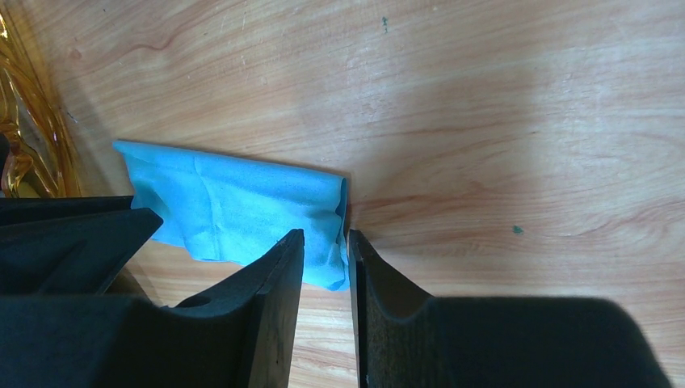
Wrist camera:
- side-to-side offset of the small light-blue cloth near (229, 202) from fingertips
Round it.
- 5 cm to the left.
